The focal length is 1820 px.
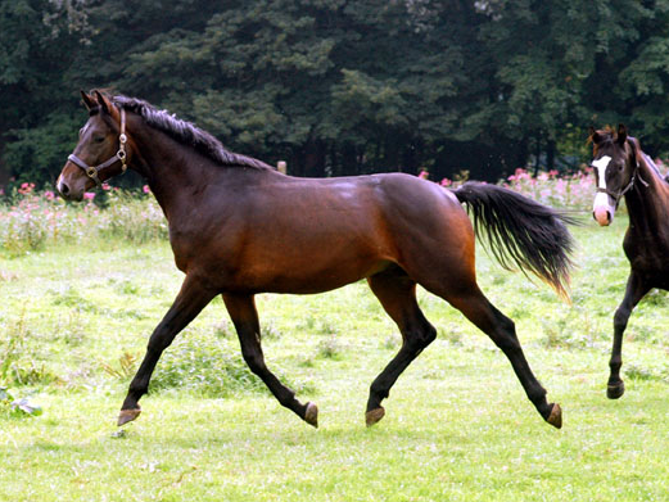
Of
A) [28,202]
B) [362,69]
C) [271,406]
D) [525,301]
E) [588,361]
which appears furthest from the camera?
[362,69]

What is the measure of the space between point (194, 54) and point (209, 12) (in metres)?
7.99

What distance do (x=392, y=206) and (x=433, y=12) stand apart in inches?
2433

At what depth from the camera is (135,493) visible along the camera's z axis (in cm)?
977

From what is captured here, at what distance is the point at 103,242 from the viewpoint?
1484 inches

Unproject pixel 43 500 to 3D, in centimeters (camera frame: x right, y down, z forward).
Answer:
(-154, 132, 965)

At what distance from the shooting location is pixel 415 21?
73.8 meters

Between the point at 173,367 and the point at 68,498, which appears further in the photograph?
the point at 173,367

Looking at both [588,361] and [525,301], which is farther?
[525,301]

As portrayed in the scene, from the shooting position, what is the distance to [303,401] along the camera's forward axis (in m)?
16.1

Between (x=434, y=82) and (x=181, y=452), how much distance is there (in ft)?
199

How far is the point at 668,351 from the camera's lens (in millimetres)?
21042

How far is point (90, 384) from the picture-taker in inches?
686

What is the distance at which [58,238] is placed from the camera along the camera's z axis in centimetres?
3662

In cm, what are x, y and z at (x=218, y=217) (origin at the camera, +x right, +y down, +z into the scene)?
(-81, -23, 1283)

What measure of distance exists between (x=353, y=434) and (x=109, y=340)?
8686 millimetres

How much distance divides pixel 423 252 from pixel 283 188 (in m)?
1.20

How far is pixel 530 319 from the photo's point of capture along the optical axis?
25.1 m

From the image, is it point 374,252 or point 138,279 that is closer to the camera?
point 374,252

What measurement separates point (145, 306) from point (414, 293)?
38.0 feet

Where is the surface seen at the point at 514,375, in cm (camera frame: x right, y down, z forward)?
(185, 128, 1870)

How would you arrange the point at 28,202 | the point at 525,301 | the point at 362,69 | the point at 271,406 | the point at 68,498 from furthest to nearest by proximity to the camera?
the point at 362,69 > the point at 28,202 > the point at 525,301 > the point at 271,406 > the point at 68,498

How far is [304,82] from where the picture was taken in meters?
72.6
